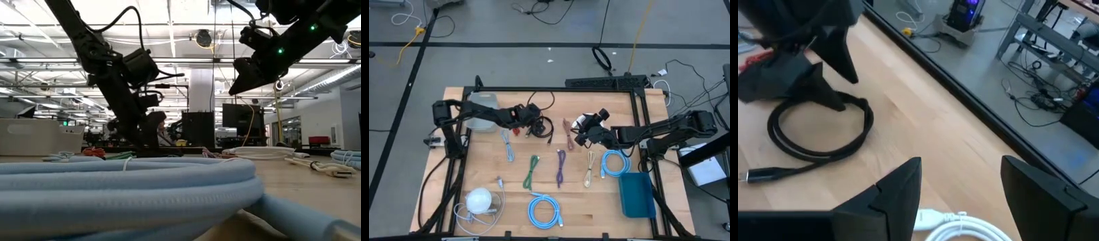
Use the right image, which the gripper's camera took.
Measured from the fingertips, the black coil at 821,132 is 22.8 centimetres away.
